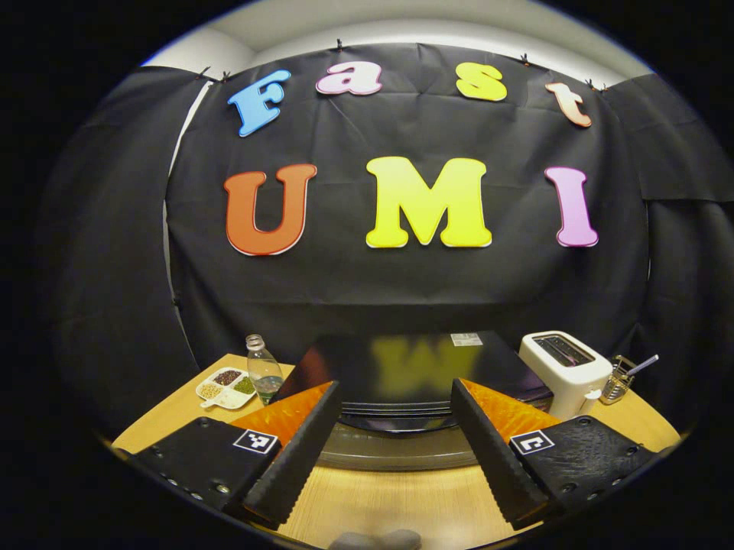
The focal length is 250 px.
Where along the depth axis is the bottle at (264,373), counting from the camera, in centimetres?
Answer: 33.4 centimetres
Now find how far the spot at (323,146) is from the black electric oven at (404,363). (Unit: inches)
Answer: 24.8 inches
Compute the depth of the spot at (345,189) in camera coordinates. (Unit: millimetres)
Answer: 591 millimetres
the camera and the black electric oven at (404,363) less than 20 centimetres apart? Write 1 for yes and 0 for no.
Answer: 0
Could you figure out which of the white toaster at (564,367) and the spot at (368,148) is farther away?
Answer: The spot at (368,148)
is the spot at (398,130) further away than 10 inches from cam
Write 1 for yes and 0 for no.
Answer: 1
